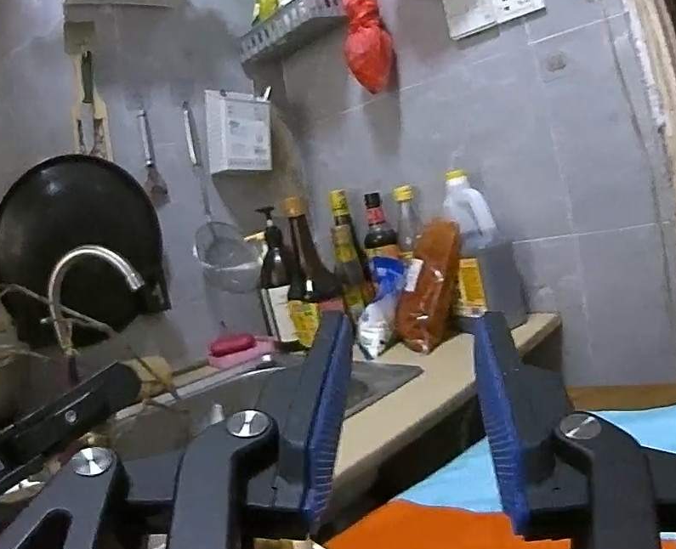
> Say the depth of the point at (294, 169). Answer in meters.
around 1.100 meters
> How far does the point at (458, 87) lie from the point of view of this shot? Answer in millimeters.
around 806 millimeters
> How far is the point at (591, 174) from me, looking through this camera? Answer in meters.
around 0.686 meters
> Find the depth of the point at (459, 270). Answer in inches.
around 30.6 inches
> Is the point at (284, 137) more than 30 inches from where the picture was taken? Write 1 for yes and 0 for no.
1
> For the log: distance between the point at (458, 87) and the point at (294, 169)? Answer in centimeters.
around 42.3 centimeters
